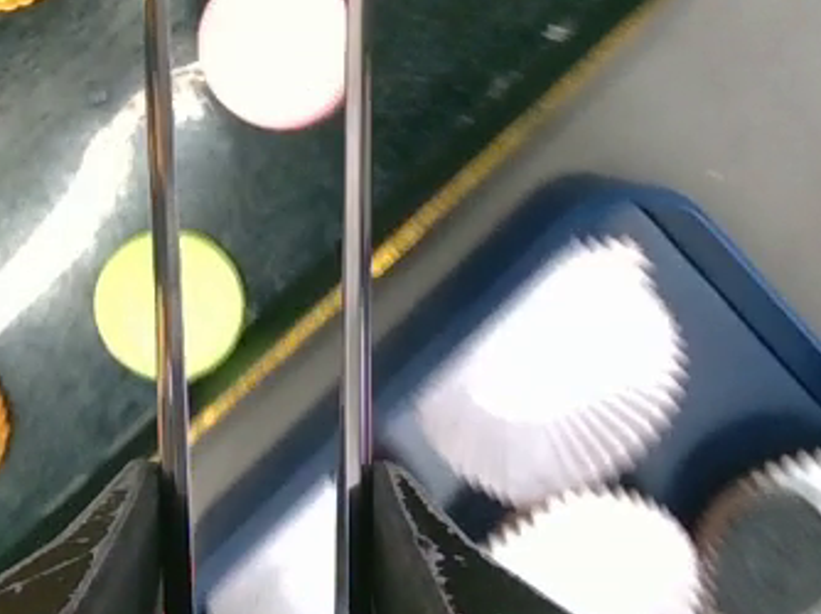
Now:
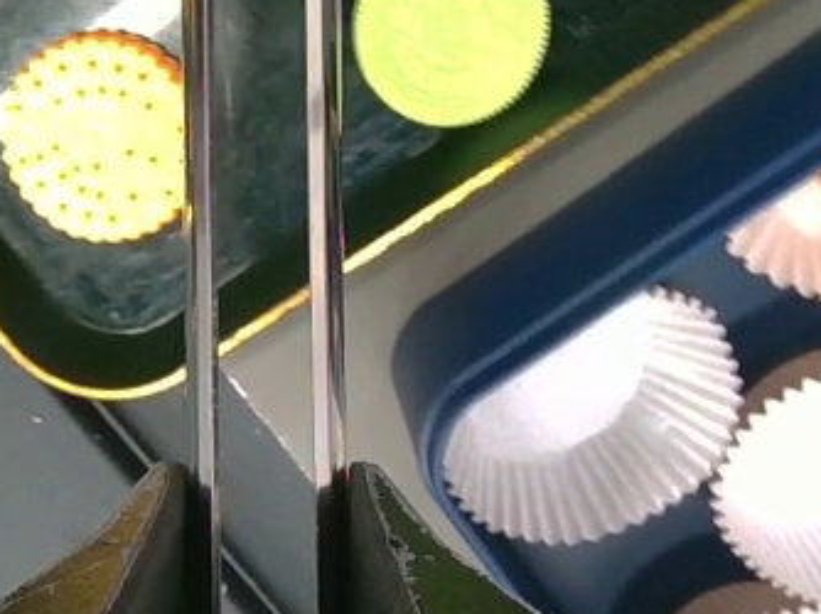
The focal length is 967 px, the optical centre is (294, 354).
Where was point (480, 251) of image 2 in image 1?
[242, 462]
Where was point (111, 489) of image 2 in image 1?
out of view
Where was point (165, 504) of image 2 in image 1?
on the gripper
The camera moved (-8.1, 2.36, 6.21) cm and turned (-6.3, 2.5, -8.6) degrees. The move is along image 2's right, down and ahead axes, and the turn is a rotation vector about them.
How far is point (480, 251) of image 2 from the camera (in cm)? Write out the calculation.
In image 1: (242, 462)
Lens distortion: small
Corrected for the turn = (242, 462) rotated by (6.3, -2.5, 8.6) degrees = (192, 344)
Disparity in x = 192 - 480 = -288 px
Pixels from centre = 192 - 294 = -102 px
Depth = (focal length × move right - pixels from centre × move ahead) / disparity = (967 × (-8.1) - (-102) × 6.21) / (-288) = (-7832.7 - (-633.42)) / (-288) = -7199.28 / (-288) = 25.0 cm
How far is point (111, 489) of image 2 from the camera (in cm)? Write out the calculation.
In image 1: out of view, so can't triangulate
Estimated depth ≈ 26.9 cm
